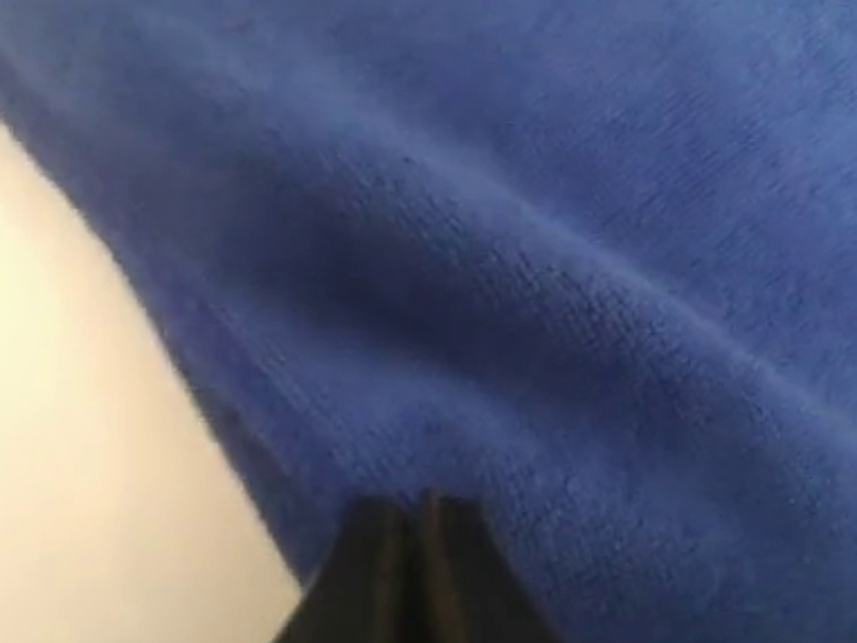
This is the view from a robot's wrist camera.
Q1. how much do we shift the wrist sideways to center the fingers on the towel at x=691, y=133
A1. 3.8cm to the right

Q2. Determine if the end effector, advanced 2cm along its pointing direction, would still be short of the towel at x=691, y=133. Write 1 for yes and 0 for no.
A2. 1

